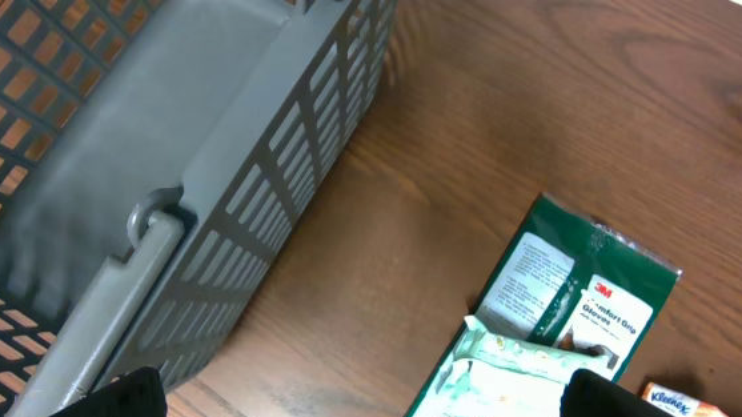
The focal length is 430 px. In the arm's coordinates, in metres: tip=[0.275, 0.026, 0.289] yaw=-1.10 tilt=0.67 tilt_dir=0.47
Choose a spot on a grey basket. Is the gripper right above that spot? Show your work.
Grey basket: pixel (105, 224)
Spot straight below the gripper: (356, 350)
Gap right in the image: about -0.231 m
Gap up in the image: about 0.110 m
Image right, in the arm's axes = (cos(yaw), sin(yaw)) = (cos(-1.10), sin(-1.10)) = (0.454, -0.891)
Image up, in the arm's axes = (-sin(yaw), cos(yaw)) = (0.891, 0.454)
Move = gap right * image right + gap up * image up = -0.231 * (0.454, -0.891) + 0.110 * (0.891, 0.454) = (-0.007, 0.256) m
New position = tip + move = (0.275, 0.026) + (-0.007, 0.256) = (0.268, 0.282) m
Length of the move = sqrt((-0.007)^2 + 0.256^2) = 0.256 m
Lined up (within 0.02 m)? 0.256 >= 0.02, so no
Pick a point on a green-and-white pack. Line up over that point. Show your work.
Green-and-white pack: pixel (578, 287)
Spot straight below the gripper: (356, 350)
Gap right in the image: about 0.196 m
Gap up in the image: about 0.057 m
Image right, in the arm's axes = (cos(yaw), sin(yaw)) = (cos(-1.10), sin(-1.10)) = (0.454, -0.891)
Image up, in the arm's axes = (-sin(yaw), cos(yaw)) = (0.891, 0.454)
Move = gap right * image right + gap up * image up = 0.196 * (0.454, -0.891) + 0.057 * (0.891, 0.454) = (0.140, -0.149) m
New position = tip + move = (0.275, 0.026) + (0.140, -0.149) = (0.415, -0.123) m
Length of the move = sqrt(0.140^2 + (-0.149)^2) = 0.204 m
Lined up to begin with (within 0.02 m)? 0.204 >= 0.02, so no
